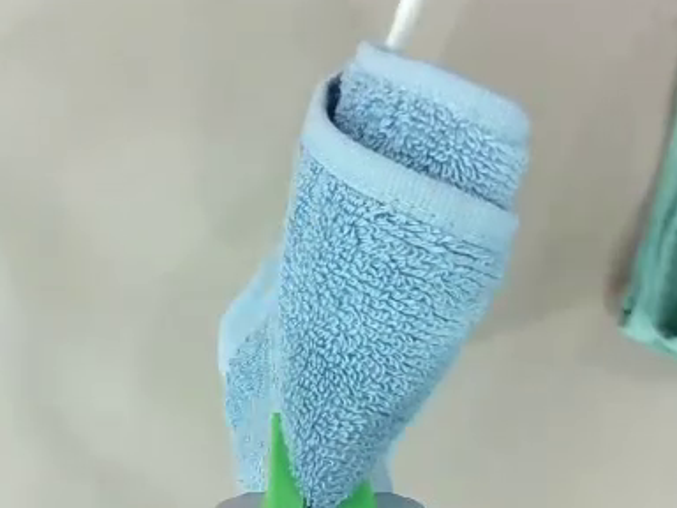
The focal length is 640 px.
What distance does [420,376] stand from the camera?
0.387 ft

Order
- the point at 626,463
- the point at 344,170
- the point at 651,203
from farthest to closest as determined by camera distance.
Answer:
the point at 626,463 > the point at 651,203 > the point at 344,170

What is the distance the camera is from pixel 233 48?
0.360m

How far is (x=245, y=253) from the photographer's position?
38.1 cm

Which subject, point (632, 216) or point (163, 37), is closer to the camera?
point (632, 216)

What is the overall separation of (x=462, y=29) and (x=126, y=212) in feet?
0.776

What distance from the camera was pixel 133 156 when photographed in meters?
0.391

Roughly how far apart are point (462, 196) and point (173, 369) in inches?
13.36

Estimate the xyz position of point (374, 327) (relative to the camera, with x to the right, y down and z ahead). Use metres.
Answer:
(0.007, 0.013, 0.115)

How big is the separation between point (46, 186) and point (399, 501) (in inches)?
14.85

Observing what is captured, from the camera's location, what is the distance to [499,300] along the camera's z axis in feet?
1.129

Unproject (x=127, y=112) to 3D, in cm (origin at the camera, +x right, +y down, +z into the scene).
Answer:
(-13.3, -9.2, 38.6)

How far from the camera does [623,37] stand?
0.986 feet

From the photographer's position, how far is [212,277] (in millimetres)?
390

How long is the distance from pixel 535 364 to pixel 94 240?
292 mm

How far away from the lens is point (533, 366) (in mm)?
345

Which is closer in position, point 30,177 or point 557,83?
point 557,83
